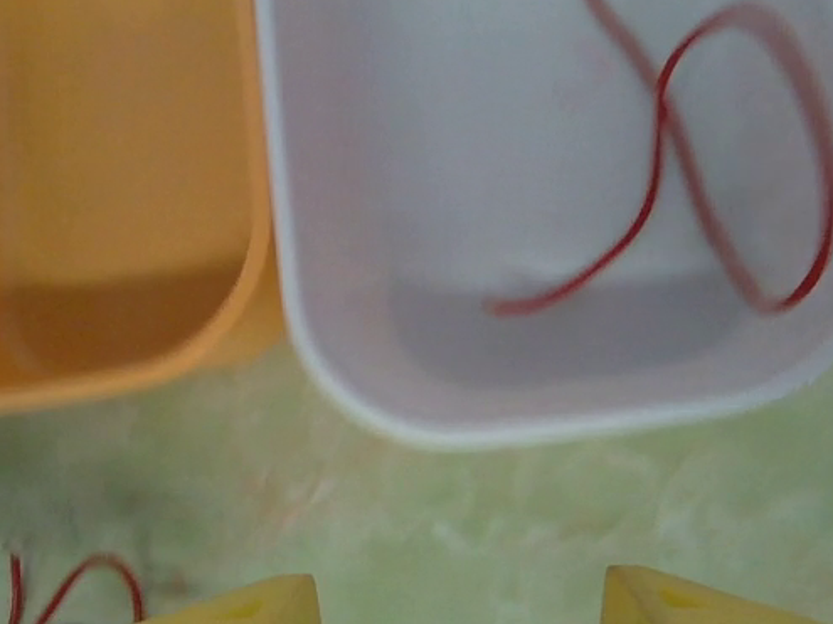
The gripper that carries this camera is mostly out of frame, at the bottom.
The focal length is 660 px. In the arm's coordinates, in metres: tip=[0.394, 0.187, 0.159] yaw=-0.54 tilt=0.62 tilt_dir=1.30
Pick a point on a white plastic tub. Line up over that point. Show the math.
White plastic tub: at (461, 121)
Where the gripper would land: (537, 510)
Offset right in the image ≈ -0.021 m
Offset up in the image ≈ 0.145 m
Image right, in the arm's axes = (cos(yaw), sin(yaw)) = (cos(-0.54), sin(-0.54)) = (0.858, -0.514)
Image up, in the arm's axes = (-sin(yaw), cos(yaw)) = (0.514, 0.858)
Move = offset right × image right + offset up × image up = -0.021 × (0.858, -0.514) + 0.145 × (0.514, 0.858) = (0.057, 0.135) m
Goal = tip + move = (0.394, 0.187) + (0.057, 0.135) = (0.451, 0.322) m
Length of the move = √(0.057² + 0.135²) = 0.147 m
Already lined up (within 0.02 m)? 0.147 ≥ 0.02, so no
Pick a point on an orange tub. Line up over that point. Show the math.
Orange tub: at (91, 219)
Where the gripper would land: (537, 510)
Offset right in the image ≈ -0.180 m
Offset up in the image ≈ 0.121 m
Image right, in the arm's axes = (cos(yaw), sin(yaw)) = (cos(-0.54), sin(-0.54)) = (0.858, -0.514)
Image up, in the arm's axes = (-sin(yaw), cos(yaw)) = (0.514, 0.858)
Move = offset right × image right + offset up × image up = -0.180 × (0.858, -0.514) + 0.121 × (0.514, 0.858) = (-0.092, 0.196) m
Goal = tip + move = (0.394, 0.187) + (-0.092, 0.196) = (0.302, 0.383) m
Length of the move = √((-0.092)² + 0.196²) = 0.217 m
Already lined up (within 0.02 m)? 0.217 ≥ 0.02, so no
